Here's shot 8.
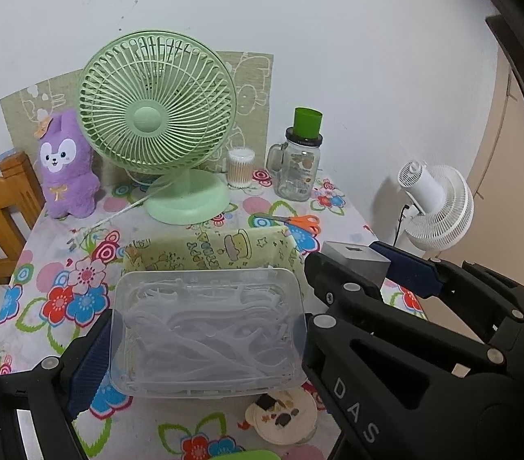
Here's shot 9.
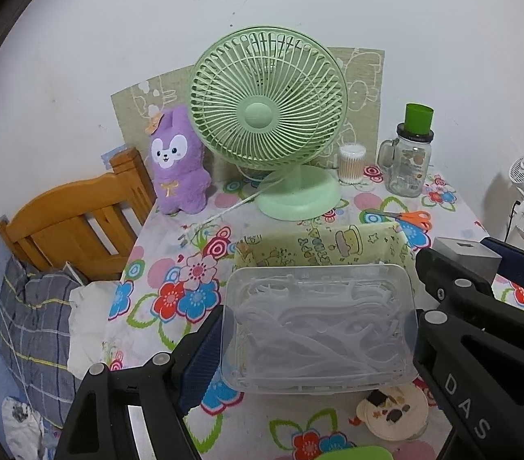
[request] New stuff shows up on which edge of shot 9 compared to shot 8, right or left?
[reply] Left.
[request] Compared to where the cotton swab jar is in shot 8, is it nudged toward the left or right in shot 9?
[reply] Right.
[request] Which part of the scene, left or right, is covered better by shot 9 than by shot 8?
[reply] Left.
